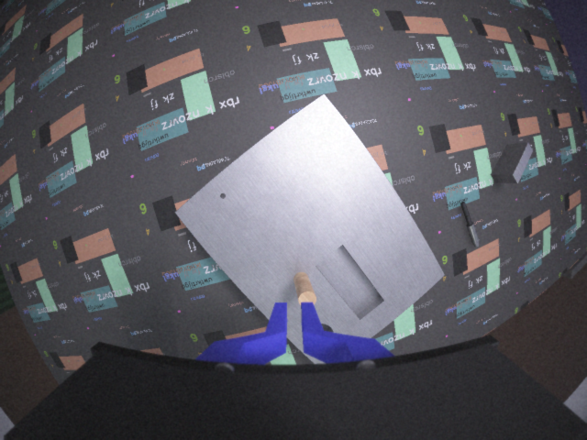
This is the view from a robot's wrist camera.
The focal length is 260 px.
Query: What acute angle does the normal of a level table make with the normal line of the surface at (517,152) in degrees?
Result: 89 deg.
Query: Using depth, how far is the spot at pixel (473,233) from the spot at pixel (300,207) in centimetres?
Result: 22 centimeters.
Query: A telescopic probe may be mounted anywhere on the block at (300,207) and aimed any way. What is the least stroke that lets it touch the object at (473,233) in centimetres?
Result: 7 centimeters.
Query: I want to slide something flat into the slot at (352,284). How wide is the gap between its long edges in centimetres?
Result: 3 centimeters.
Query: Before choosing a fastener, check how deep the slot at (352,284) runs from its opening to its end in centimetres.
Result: 1 centimeter.
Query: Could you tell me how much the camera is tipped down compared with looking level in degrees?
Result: 81 deg.
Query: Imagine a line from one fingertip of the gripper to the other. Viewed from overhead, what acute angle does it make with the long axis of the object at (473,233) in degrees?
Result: 60 deg.
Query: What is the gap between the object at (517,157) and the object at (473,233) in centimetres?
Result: 6 centimeters.
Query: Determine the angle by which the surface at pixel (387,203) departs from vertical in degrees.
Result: 90 deg.
